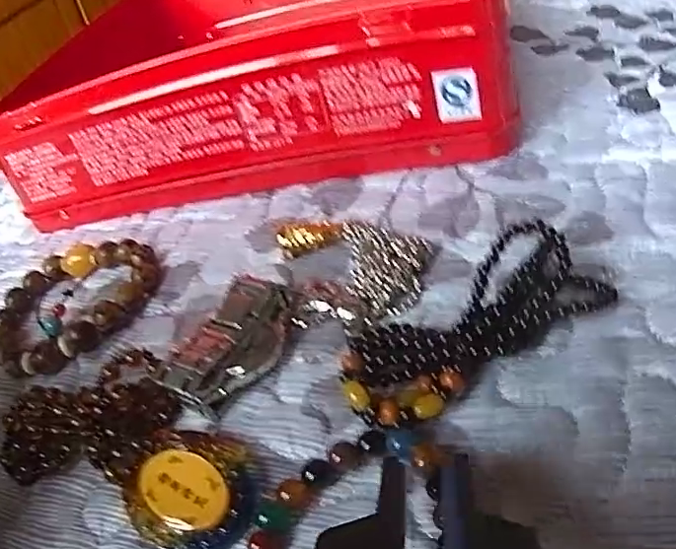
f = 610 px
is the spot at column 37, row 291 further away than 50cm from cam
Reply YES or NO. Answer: NO
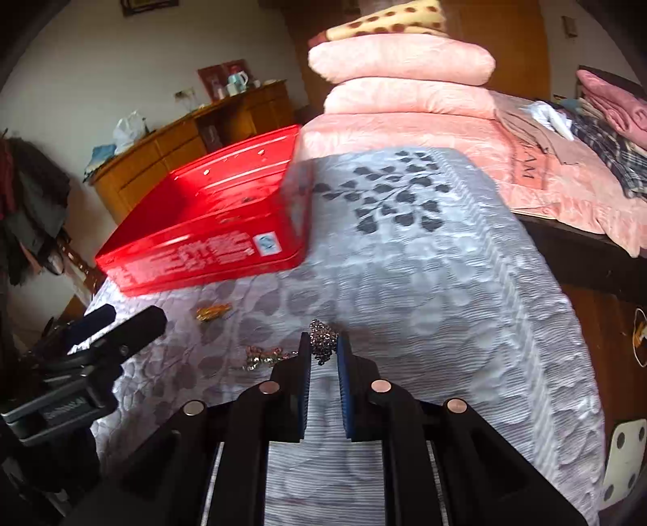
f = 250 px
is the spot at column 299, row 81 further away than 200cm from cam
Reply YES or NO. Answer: YES
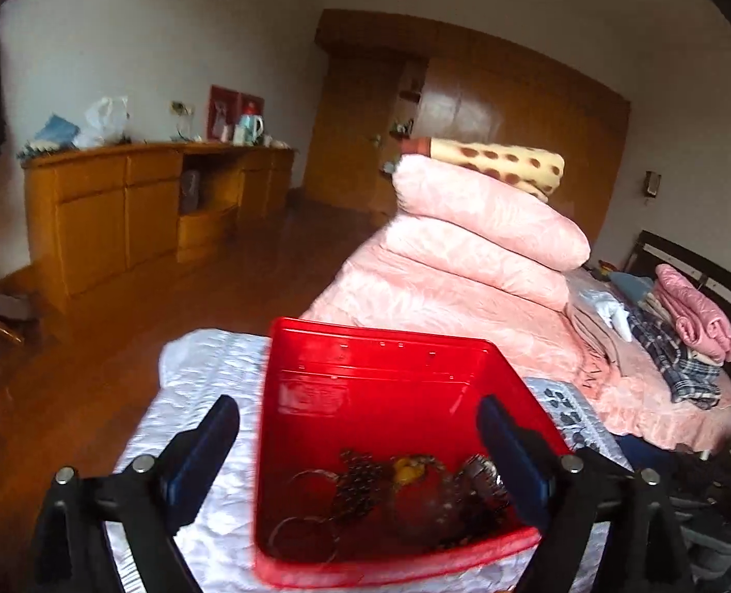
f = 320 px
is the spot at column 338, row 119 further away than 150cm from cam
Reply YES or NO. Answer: YES
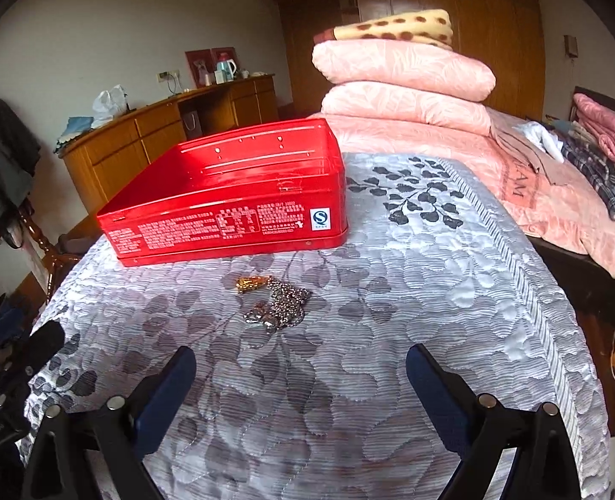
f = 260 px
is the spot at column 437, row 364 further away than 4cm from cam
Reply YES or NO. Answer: YES
